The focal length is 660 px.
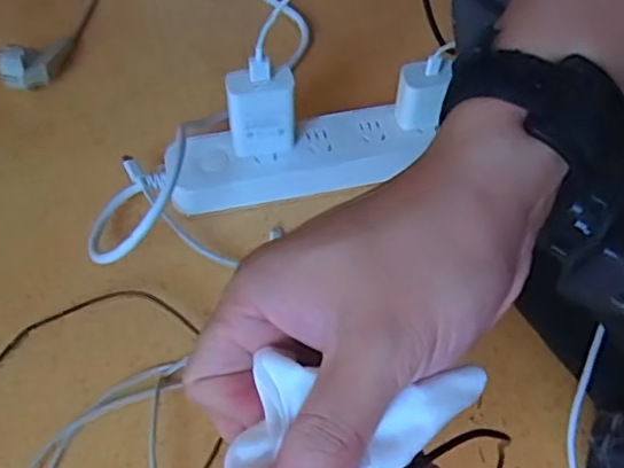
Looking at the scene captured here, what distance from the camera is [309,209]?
503 mm

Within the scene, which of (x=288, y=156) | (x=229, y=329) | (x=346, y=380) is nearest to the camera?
(x=346, y=380)

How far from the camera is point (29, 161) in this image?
1.745 ft

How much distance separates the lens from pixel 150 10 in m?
0.649

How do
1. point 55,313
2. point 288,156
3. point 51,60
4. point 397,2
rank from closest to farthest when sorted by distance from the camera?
1. point 55,313
2. point 288,156
3. point 51,60
4. point 397,2

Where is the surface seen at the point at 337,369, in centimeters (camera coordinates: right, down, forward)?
(0.8, 4.1, 19.9)

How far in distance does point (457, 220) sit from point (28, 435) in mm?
320

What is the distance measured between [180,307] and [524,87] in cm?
30.2

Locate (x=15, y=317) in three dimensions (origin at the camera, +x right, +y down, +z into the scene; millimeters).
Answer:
(-200, 56, 439)

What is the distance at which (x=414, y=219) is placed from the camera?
20.4 centimetres

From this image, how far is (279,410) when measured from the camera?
0.207 meters

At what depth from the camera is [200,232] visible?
0.489 metres

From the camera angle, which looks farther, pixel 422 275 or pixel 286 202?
pixel 286 202

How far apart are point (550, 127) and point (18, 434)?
0.351 m

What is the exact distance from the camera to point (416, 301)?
197 mm

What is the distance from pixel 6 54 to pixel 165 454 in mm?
366

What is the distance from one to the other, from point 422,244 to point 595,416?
24.6 centimetres

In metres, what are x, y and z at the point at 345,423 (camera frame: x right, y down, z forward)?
(0.010, 0.056, 0.195)

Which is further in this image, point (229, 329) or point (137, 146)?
point (137, 146)

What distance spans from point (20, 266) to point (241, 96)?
0.201m

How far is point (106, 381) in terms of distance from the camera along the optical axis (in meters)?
0.422

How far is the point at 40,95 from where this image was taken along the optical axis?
1.887 ft

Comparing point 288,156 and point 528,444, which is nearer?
point 528,444
